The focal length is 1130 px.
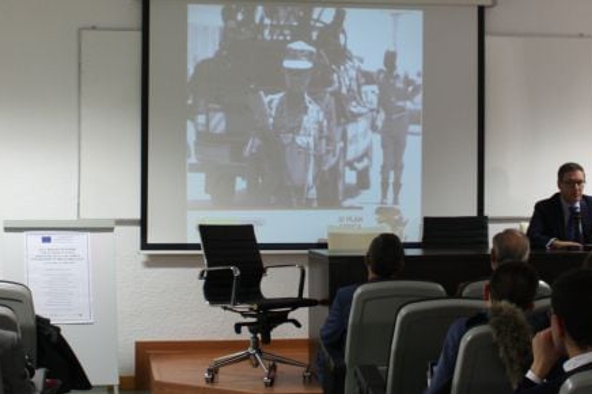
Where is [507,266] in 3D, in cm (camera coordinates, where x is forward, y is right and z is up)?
(393, 74, -24)

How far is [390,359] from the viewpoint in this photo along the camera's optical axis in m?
4.47

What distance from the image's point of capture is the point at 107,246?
24.4 ft

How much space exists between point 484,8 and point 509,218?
171 centimetres

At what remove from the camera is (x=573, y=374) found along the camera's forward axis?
2.80m

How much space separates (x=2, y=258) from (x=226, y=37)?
2383mm

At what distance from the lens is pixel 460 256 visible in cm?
705

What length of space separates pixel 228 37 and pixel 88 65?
1089mm

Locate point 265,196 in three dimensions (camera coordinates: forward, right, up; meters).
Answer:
(8.82, -0.24, 0.01)

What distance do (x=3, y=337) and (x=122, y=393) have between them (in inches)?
176

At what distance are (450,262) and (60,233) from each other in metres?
2.53

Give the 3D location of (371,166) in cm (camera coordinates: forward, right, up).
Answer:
(898, 60, 24)

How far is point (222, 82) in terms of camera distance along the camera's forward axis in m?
8.72

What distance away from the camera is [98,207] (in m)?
8.64

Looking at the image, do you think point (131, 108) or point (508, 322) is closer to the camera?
point (508, 322)

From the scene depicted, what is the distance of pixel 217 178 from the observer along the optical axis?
8.75m

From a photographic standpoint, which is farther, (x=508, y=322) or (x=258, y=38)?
(x=258, y=38)

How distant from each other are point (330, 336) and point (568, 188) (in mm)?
2855

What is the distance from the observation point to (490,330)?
3471 millimetres

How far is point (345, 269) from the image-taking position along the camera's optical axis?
6819 millimetres

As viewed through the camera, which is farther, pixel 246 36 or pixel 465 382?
pixel 246 36
